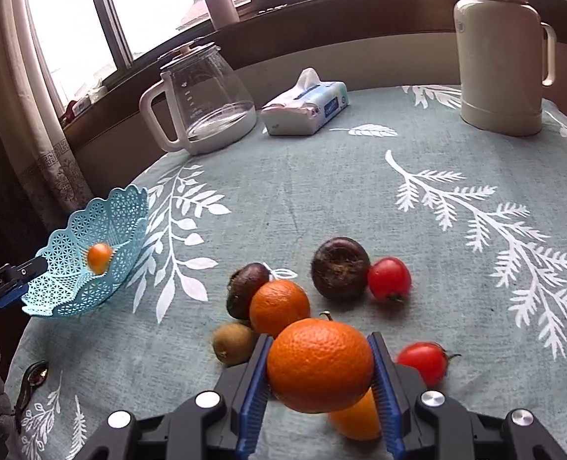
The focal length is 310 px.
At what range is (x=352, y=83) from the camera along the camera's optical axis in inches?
23.95

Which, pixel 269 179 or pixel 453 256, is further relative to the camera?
pixel 269 179

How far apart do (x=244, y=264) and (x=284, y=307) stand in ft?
0.32

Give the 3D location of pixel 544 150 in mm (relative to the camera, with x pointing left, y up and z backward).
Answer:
(-297, 105, -250)

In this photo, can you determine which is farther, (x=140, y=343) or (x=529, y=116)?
(x=529, y=116)

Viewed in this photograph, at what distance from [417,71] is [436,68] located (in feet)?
0.14

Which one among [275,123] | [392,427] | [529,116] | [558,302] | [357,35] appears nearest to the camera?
[392,427]

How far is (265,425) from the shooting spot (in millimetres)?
145

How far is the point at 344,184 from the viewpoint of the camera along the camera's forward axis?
1.007ft

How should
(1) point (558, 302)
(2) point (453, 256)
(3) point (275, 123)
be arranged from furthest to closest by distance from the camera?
(3) point (275, 123), (2) point (453, 256), (1) point (558, 302)

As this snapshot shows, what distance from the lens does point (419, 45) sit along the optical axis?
1.672 feet

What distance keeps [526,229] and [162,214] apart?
16.49 inches

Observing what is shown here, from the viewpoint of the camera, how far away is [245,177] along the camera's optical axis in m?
0.39

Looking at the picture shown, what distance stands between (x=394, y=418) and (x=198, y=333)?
0.19m

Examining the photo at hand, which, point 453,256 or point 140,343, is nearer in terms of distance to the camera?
point 453,256

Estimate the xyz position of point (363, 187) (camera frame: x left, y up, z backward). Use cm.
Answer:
(-7.8, 4.2, -29.2)

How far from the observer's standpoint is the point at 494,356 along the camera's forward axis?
0.13 m

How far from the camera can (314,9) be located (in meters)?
0.53

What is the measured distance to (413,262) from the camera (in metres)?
0.20

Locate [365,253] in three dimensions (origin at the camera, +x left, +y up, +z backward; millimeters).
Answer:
(-55, -15, -200)

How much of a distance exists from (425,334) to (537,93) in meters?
0.36

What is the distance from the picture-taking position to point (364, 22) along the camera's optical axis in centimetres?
51.8

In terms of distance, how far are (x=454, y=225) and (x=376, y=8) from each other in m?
0.54
